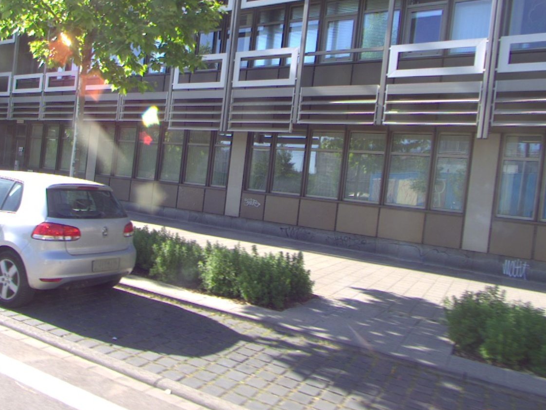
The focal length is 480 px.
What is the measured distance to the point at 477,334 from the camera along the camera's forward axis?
19.2 ft

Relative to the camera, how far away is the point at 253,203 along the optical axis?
16.3 meters

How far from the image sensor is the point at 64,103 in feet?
64.3

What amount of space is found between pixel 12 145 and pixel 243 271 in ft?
69.2

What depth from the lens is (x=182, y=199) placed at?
696 inches

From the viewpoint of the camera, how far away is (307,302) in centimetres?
724

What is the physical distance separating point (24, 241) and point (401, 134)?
11644mm

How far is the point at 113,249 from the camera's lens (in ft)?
18.7

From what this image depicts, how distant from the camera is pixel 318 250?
544 inches

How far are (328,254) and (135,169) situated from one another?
9.43m

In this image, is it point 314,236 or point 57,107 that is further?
point 57,107

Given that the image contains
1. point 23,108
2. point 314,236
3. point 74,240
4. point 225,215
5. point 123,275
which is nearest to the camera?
point 74,240

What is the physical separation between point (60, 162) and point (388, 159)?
1494 cm

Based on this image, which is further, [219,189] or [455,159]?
[219,189]

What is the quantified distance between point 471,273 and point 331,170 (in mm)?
4899

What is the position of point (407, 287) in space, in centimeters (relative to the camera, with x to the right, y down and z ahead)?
(257, 154, 981)

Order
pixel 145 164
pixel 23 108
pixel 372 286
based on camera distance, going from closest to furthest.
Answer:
pixel 372 286 → pixel 145 164 → pixel 23 108

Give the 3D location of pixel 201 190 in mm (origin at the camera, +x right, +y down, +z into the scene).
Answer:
(-2629, -490, 17401)

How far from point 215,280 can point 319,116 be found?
9534 mm

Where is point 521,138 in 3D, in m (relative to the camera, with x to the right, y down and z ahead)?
(6.38, -1.67, 13.54)

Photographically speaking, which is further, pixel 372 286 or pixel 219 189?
pixel 219 189

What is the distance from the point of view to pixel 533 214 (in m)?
13.0

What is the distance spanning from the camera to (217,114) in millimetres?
15790
